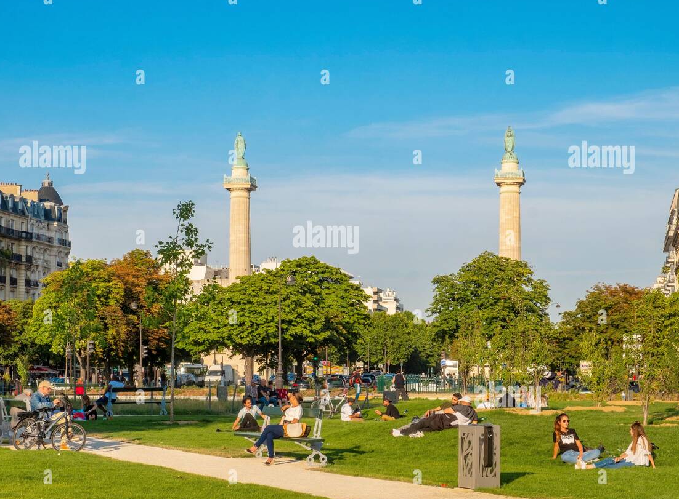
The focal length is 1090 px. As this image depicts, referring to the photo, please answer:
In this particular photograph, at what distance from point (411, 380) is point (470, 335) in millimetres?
7994

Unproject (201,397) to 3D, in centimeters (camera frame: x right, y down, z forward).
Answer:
(-763, 820, 6045)

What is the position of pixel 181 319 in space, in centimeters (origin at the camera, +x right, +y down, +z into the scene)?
(-476, 212, 3288)

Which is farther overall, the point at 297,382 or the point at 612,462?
the point at 297,382

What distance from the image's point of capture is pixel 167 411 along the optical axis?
1544 inches

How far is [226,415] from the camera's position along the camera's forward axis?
36219 millimetres

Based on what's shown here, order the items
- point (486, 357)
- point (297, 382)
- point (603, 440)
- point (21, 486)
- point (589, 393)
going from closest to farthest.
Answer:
point (21, 486) < point (603, 440) < point (486, 357) < point (589, 393) < point (297, 382)

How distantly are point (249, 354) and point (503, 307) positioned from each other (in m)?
18.4

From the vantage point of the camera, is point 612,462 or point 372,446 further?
point 372,446

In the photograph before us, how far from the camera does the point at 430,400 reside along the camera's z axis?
41.1m

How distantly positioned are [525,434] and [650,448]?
4.09m

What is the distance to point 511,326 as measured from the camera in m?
59.7

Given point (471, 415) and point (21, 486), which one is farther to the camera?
point (471, 415)

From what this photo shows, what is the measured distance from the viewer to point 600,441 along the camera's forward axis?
22.5 m

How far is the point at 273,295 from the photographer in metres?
77.3

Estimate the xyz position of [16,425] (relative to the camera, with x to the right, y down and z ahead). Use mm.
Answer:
(-6260, 3419, 21108)

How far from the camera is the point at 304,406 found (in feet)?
140

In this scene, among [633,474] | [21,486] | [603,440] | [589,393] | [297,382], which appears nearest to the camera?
[21,486]

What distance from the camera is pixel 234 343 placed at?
77818mm

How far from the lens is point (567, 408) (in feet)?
120

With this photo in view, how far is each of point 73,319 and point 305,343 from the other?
32.1 metres

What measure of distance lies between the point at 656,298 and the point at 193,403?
72.6 ft

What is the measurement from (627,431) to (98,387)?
50035 millimetres
